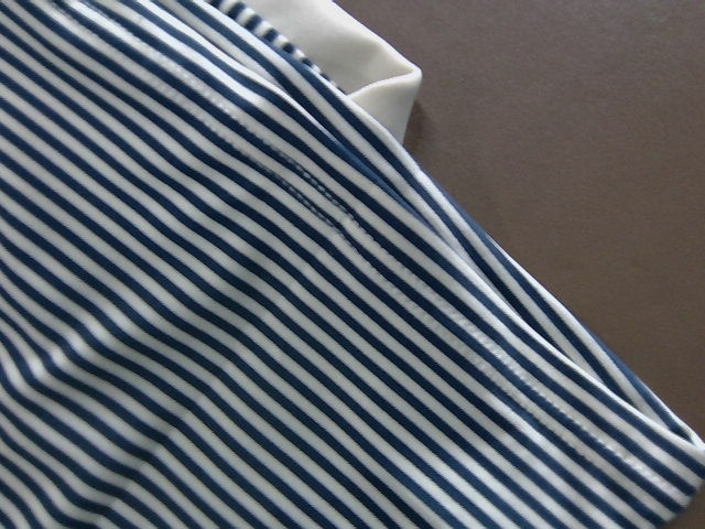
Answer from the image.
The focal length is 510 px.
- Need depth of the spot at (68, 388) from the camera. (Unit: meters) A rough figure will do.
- About 0.15 m.
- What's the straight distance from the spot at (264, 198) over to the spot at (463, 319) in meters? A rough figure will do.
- 0.07 m or so.
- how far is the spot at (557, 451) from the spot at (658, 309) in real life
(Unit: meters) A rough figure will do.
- Straight line: 0.05 m.
